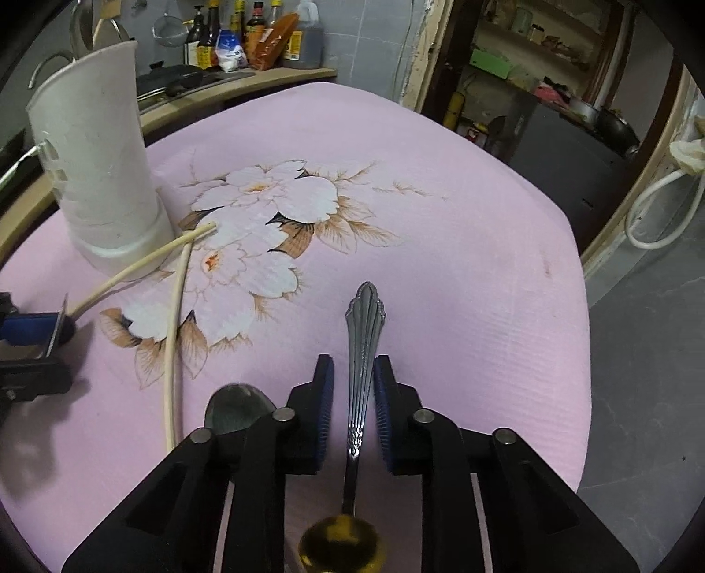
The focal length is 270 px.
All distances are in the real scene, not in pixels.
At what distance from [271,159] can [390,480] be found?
242 mm

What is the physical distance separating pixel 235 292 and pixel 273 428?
0.271 ft

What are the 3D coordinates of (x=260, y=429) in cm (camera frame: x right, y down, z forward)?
(-2.6, 4.0, 7.0)

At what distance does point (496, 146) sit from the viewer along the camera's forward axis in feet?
3.597

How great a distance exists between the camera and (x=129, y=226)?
0.354ft

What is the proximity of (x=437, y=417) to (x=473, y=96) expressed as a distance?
2.039 metres

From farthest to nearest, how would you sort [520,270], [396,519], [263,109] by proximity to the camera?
[263,109] → [520,270] → [396,519]

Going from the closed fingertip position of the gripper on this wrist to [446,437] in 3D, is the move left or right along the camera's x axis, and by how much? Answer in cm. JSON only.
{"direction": "right", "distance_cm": 2.7}

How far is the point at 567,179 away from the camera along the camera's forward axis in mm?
732

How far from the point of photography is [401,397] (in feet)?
0.302

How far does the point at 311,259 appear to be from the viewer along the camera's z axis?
6.06 inches

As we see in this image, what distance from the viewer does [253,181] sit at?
7.35 inches

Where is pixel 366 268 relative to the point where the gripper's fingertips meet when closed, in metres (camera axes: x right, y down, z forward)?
(0.009, -0.051, 0.027)

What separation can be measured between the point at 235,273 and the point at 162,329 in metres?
0.051

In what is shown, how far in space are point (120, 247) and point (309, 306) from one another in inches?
4.60

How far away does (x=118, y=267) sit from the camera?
11.6 cm

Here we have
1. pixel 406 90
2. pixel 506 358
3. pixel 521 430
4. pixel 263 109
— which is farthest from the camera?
pixel 406 90

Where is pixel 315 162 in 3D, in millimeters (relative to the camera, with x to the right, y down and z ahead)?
(-29, -113, 212)

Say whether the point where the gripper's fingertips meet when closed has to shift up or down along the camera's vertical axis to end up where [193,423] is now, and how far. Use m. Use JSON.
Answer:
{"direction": "down", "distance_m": 0.019}

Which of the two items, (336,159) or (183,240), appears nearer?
(183,240)

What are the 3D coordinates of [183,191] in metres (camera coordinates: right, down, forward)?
(-0.132, -0.081, 0.174)

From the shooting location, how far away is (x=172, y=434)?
0.287 feet

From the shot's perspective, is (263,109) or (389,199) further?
(263,109)

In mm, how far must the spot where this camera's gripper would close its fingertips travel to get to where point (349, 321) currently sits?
24

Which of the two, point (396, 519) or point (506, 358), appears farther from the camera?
point (506, 358)

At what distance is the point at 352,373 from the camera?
11.9 cm

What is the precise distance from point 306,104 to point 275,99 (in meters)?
0.051
